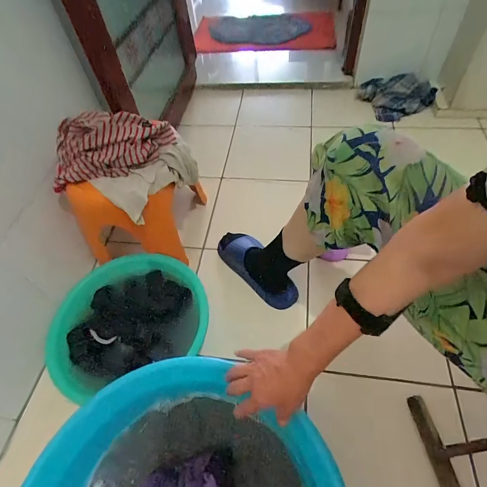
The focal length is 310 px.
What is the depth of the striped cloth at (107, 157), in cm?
69.0
